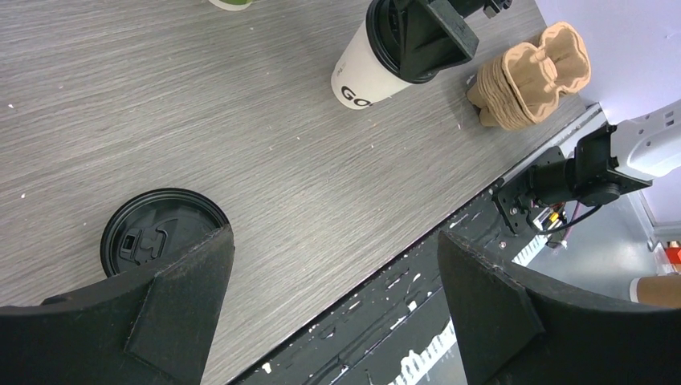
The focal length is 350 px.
Which way should I jog the tool to line it up with the white paper cup at pixel x=364, y=83, left or right?
a) left b) right
b
Could you tell me how far to the left or right the black lid at pixel x=169, y=216 is from the fingers?
a) 13.5 cm right b) 13.5 cm left
b
In the approach direction, what's the distance between the fingertips and the black lid at pixel x=169, y=216?
a) 15.1 cm b) 8.3 cm
b
How far forward is the white paper cup at pixel x=364, y=83, measured from the fingertips along where the gripper points?
a) 11.1 cm b) 23.8 cm
b
